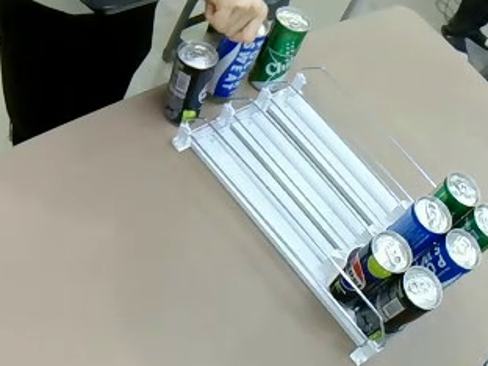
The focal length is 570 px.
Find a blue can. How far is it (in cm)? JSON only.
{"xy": [452, 257], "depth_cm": 61.3}
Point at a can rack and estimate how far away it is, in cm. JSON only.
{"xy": [304, 182], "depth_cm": 77.1}
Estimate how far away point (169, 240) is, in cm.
67.6
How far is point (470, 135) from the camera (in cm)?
95.6
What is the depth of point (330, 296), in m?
0.70
